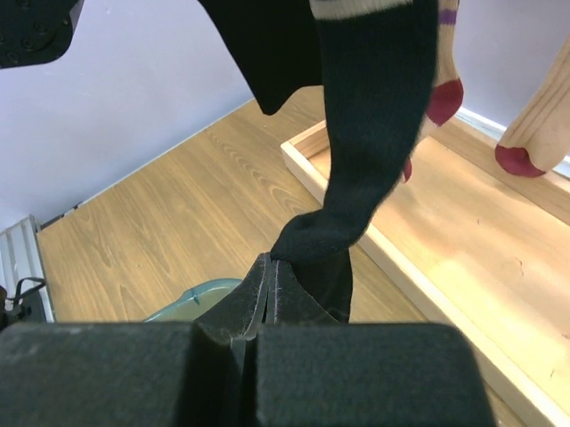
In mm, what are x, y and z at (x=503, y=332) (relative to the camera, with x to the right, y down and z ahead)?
(238, 129, 381)

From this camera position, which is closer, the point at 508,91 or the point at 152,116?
the point at 508,91

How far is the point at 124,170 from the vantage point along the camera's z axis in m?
0.75

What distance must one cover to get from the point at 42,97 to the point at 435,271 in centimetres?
68.0

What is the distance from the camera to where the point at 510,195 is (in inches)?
18.93

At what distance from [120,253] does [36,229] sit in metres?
0.24

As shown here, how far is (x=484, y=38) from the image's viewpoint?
0.52 meters

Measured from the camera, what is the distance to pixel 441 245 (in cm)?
46.1

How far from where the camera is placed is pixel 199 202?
61.5cm

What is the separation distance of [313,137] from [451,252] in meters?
0.28

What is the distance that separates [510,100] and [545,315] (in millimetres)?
339

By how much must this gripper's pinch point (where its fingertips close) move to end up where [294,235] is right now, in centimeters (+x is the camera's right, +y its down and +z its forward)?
(0.9, -1.2, -0.6)

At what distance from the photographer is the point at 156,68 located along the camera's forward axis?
66.6cm

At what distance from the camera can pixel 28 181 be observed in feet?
2.15

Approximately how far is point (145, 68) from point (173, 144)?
0.17 m

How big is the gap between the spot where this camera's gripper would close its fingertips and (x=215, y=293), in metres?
0.28

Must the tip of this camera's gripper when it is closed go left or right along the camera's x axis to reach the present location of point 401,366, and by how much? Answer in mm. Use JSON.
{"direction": "right", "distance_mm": 16}

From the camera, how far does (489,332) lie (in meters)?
0.38

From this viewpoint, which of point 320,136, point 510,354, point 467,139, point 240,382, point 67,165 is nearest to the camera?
point 240,382

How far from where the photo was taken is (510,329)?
1.248 feet

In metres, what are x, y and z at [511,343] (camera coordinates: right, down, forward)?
(0.241, 0.138, 0.372)

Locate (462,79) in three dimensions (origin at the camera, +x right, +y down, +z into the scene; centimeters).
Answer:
(30.0, -23.2, 59.2)

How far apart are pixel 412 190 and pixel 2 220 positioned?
757 mm

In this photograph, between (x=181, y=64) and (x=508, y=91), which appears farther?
(x=181, y=64)

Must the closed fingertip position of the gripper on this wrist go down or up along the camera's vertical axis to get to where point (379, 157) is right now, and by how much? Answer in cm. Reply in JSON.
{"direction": "up", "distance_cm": 4.4}

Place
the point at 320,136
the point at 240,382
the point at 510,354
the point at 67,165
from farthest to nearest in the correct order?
the point at 67,165 > the point at 320,136 > the point at 510,354 > the point at 240,382

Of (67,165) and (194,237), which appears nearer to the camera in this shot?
(194,237)
